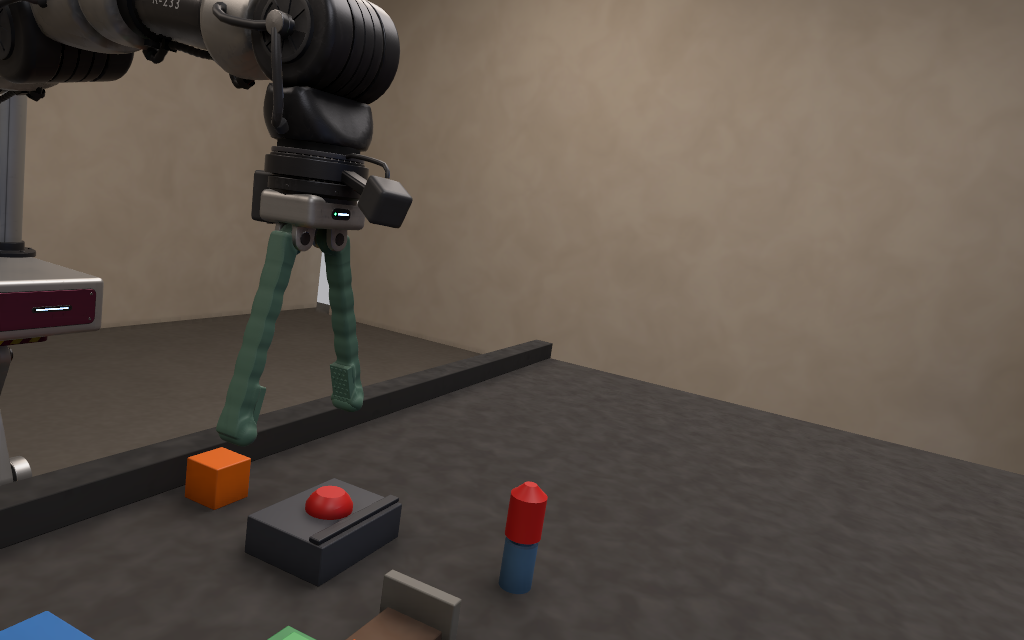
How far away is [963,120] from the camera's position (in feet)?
14.315

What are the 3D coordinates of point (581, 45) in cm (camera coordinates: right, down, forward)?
(54.9, -216.9, 541.1)

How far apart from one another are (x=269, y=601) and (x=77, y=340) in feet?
15.401

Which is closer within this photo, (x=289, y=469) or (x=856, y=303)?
(x=289, y=469)

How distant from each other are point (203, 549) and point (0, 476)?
0.379m

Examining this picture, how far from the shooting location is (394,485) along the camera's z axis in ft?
3.625

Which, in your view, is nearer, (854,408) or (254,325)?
(254,325)

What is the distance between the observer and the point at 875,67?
4.549 meters

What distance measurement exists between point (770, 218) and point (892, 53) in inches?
50.34

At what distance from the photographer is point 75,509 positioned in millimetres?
853

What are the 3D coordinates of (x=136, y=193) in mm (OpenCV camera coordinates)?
(-2766, -932, 5043)

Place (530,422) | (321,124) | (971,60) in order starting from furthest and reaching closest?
(971,60), (530,422), (321,124)

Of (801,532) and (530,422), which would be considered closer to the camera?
(801,532)

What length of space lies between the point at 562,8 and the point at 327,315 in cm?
352.6

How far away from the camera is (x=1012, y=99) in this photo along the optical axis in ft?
13.925

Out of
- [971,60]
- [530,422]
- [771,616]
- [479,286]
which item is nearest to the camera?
[771,616]

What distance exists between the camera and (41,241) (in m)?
4.518

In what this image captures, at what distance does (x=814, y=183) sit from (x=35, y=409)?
486.5 centimetres

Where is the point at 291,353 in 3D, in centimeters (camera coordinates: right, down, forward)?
(-164.5, 25.0, 510.9)

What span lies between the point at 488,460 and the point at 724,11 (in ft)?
15.392

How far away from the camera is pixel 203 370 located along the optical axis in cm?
437.9

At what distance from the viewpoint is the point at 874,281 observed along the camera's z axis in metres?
4.658

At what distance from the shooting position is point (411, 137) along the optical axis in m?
6.169
